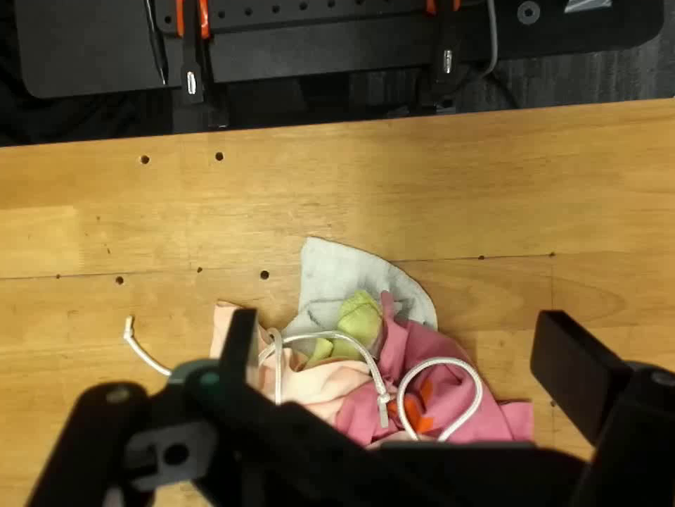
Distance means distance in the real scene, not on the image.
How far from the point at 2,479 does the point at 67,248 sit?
0.289m

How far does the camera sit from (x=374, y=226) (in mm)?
534

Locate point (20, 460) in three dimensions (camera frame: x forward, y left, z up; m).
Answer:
(0.571, 0.367, -0.240)

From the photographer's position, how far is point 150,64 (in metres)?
0.488

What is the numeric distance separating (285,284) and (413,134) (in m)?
0.201

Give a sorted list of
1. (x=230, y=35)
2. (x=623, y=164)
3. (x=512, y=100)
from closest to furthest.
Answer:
1. (x=230, y=35)
2. (x=623, y=164)
3. (x=512, y=100)

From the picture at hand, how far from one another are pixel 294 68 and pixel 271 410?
44.3 centimetres

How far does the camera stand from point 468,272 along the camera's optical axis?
1.760 ft

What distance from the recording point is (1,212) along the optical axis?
1.768 feet

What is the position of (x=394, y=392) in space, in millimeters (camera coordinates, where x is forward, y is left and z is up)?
(481, -52, -129)

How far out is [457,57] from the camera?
44.8cm

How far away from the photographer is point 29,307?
1.807ft

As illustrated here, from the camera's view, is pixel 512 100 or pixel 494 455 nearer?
pixel 494 455

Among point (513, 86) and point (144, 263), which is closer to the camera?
point (144, 263)

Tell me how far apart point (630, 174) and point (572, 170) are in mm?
54

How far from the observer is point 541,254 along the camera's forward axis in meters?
0.533

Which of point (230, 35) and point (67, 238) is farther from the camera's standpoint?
point (67, 238)

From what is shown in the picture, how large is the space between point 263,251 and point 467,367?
0.233m

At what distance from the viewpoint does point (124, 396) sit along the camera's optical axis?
0.103 metres

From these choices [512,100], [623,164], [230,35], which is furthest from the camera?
[512,100]

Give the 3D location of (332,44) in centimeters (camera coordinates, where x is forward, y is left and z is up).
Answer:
(48.4, 0.6, 19.5)

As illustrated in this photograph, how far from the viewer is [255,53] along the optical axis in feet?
1.591

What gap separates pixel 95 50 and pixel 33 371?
0.355 meters
